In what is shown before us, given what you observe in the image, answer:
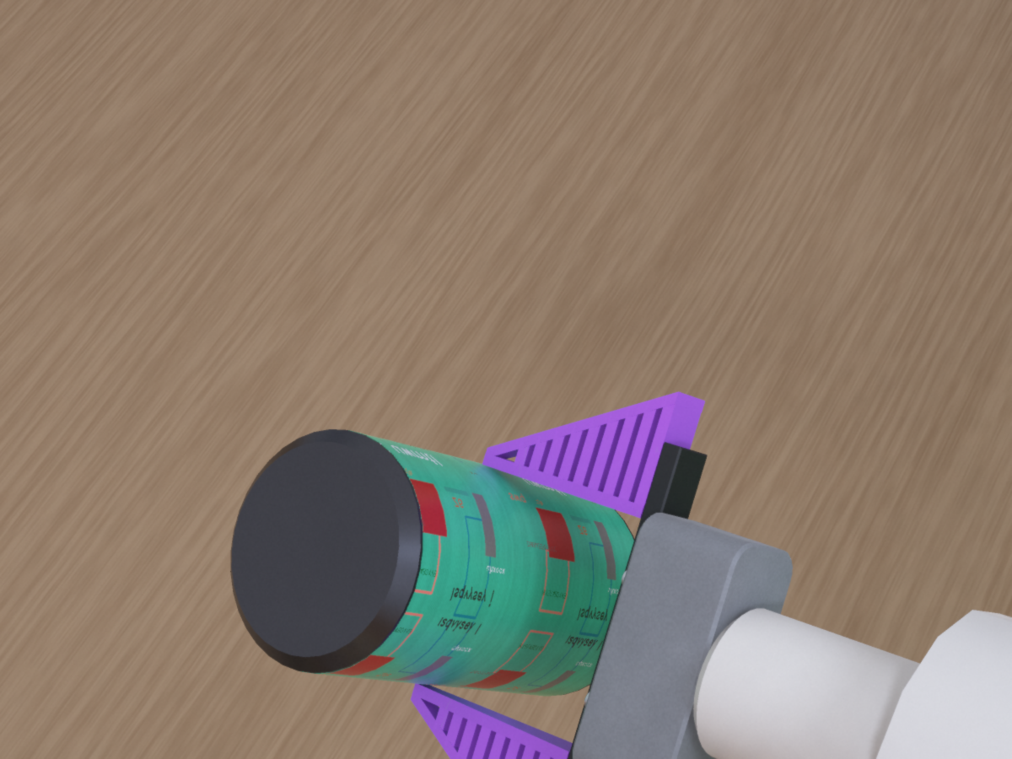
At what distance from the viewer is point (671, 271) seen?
7.137 feet

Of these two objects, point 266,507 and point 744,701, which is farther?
point 266,507

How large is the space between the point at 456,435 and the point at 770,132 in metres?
0.535

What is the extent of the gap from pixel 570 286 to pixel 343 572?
1.627 meters

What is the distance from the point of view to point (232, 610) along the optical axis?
1.929 m

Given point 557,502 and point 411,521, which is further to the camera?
point 557,502

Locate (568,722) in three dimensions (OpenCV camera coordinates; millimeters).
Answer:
(56, 304, 1845)

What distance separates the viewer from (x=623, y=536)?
2.079ft

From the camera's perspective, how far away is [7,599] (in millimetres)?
1944

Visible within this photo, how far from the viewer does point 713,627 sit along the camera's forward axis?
0.535 meters

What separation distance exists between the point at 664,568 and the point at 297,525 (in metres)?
0.100

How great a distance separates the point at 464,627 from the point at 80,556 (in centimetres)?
146.4

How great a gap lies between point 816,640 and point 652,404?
0.083 meters

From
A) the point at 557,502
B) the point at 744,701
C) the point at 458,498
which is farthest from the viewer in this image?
the point at 557,502

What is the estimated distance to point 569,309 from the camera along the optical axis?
84.49 inches

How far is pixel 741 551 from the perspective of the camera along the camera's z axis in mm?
537

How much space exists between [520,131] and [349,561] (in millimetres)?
1791

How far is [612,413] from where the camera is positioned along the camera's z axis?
577 millimetres

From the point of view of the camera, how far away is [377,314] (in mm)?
2150

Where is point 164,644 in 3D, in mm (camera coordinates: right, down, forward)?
(-313, 243, 1908)

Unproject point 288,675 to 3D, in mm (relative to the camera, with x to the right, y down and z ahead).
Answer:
(-197, 268, 1884)

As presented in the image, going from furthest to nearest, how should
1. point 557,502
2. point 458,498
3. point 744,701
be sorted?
1. point 557,502
2. point 458,498
3. point 744,701
